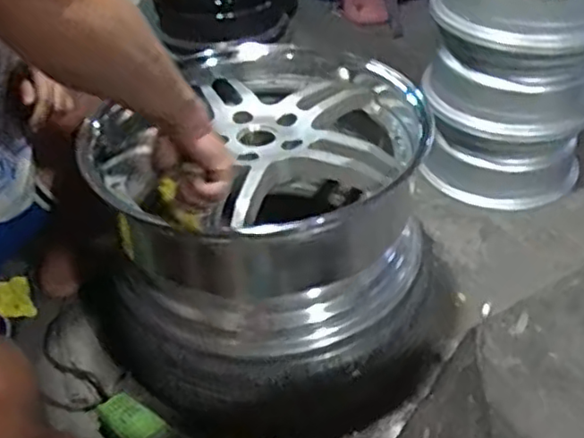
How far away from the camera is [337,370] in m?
0.896

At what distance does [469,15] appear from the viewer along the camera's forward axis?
1.189 metres

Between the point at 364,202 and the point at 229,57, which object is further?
the point at 229,57

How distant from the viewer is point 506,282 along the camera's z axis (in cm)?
117.3

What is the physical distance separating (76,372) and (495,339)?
2.225 ft

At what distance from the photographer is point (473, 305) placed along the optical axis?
1.133m

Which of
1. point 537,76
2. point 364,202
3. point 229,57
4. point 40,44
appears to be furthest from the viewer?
point 537,76

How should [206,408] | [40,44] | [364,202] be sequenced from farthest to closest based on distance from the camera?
[206,408]
[364,202]
[40,44]

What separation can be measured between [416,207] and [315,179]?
0.776 feet

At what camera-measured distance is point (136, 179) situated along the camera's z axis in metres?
0.973

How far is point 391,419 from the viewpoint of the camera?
0.977m

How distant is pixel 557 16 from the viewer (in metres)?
1.159

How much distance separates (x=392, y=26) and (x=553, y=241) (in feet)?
3.288

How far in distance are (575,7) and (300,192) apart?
0.576 m

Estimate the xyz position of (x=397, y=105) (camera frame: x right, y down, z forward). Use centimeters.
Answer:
(17.1, -18.4, 106.7)

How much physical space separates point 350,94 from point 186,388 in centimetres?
49.8

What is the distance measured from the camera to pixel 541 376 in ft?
3.344

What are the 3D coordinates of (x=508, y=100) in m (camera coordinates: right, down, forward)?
(0.418, -0.228, 1.269)

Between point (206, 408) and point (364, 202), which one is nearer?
point (364, 202)

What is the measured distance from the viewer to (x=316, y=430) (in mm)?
977

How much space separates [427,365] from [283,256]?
0.325 metres

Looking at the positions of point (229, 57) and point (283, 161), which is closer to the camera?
point (283, 161)

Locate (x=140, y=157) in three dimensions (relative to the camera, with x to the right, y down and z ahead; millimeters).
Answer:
(-213, -86, 942)
